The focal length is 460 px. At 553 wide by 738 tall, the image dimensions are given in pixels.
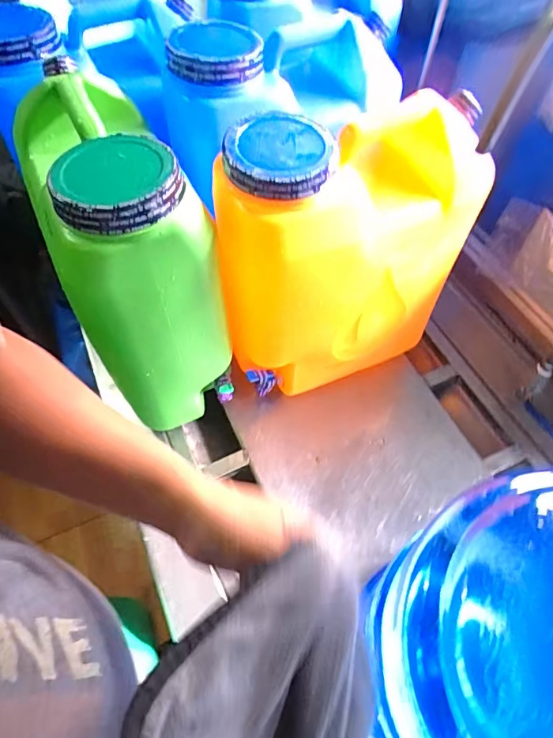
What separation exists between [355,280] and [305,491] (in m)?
0.335

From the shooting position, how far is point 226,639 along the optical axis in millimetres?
251

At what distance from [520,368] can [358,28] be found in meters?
0.660

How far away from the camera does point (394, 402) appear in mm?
800

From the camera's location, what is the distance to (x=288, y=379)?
0.754 meters

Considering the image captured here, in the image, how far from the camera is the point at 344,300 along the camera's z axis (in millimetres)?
585

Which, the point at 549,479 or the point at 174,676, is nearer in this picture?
the point at 174,676

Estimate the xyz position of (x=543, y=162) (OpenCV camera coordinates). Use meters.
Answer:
(0.448, -0.346, 0.777)

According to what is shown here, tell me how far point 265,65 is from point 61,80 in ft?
0.839

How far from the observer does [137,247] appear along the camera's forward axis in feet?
1.446

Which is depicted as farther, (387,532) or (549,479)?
(387,532)

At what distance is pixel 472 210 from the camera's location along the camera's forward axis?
583 millimetres

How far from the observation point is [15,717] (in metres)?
0.233

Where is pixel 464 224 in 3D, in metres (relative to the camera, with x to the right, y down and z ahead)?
(0.235, -0.181, 0.579)

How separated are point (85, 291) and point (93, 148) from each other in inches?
5.62

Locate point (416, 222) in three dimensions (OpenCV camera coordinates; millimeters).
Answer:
(171, -179, 565)

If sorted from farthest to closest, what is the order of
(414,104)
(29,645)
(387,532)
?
(387,532), (414,104), (29,645)

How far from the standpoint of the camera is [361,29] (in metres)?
0.657

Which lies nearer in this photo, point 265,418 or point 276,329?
point 276,329

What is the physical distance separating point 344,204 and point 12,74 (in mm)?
480

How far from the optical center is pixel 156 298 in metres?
0.493

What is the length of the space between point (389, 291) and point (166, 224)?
0.989 ft

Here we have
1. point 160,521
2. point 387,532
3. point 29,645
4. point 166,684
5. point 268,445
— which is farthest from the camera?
point 268,445
